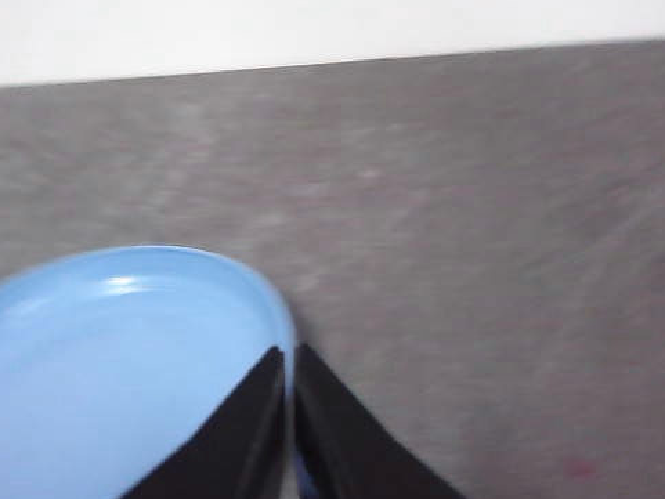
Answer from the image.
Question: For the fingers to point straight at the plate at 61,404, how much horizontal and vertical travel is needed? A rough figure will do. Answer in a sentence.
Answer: Relative to where the gripper currently aims, the plate at 61,404 lies 11 cm to the left and 12 cm down.

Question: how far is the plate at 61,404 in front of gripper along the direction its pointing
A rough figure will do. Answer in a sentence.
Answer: The along-axis distance from the fingertips to the plate at 61,404 works out to 15 cm.

